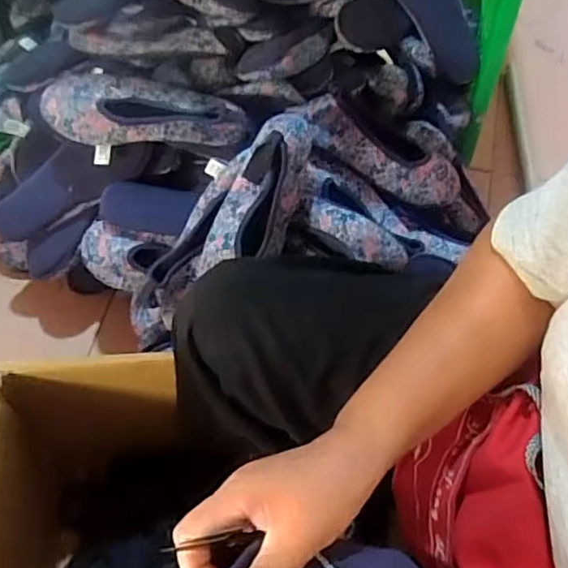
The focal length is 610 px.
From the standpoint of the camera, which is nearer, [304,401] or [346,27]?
[304,401]

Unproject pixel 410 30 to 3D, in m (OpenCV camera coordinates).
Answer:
(0.205, -0.411, 0.972)

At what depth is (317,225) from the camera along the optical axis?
821mm

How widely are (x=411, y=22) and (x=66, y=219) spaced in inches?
24.40

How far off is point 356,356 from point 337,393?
35 mm

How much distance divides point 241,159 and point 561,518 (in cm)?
58.1

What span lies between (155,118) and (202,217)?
15.3 cm

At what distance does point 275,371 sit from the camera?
0.496m

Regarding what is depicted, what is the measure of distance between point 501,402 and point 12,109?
102.4 centimetres

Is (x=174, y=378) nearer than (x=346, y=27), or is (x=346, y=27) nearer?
(x=174, y=378)

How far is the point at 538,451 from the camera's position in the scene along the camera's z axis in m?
0.383

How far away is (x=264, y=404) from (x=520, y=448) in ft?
0.676

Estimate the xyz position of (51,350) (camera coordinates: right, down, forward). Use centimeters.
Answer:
(-37.6, 11.0, 102.6)

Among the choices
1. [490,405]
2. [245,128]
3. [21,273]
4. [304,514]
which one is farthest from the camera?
[21,273]

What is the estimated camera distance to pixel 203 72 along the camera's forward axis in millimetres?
925

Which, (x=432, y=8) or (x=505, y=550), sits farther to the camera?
(x=432, y=8)

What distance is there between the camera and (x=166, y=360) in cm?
67.4

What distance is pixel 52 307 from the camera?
1.033 m

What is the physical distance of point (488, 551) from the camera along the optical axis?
0.383 m

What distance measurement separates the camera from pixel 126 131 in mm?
833

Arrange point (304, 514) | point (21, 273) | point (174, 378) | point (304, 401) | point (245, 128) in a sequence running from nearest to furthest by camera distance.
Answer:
1. point (304, 514)
2. point (304, 401)
3. point (174, 378)
4. point (245, 128)
5. point (21, 273)

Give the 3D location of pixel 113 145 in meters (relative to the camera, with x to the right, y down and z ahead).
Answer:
(-0.230, -0.188, 0.851)

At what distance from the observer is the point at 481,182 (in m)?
1.114
